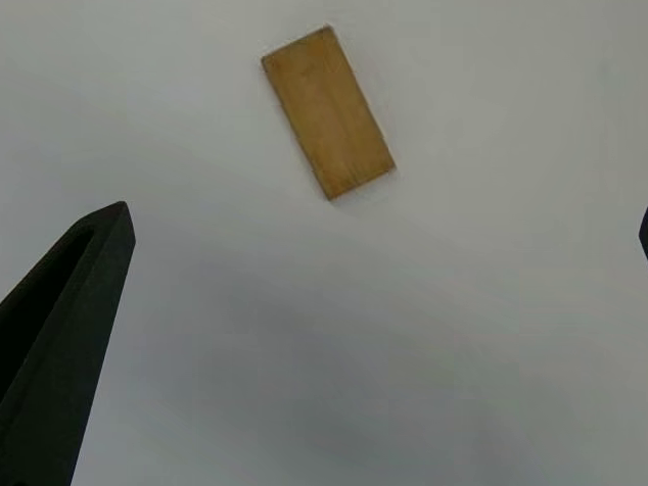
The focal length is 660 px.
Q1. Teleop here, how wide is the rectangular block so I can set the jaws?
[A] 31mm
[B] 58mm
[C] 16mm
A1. A

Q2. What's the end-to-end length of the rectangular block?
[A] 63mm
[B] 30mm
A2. A

